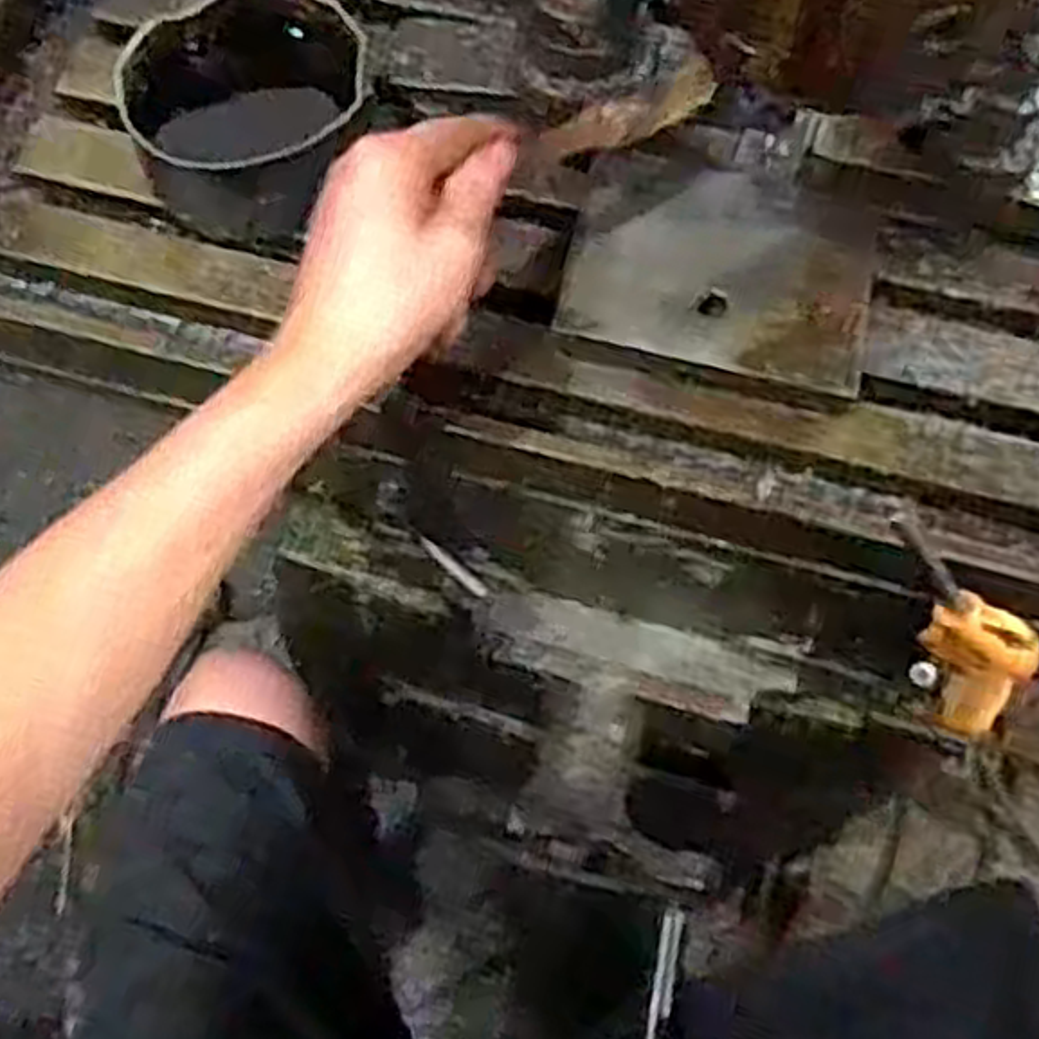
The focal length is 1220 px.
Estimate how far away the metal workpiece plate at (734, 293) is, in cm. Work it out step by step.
Endpoints: (571, 236), (870, 301)
Actual size ~ 13.3 cm
Size in pixels = sqrt((870 - 571)**2 + (301 - 236)**2) = 306 px
Depth = focal length * actual size / size in pixels = 1220 * 13.3 / 306 = 53.0 cm
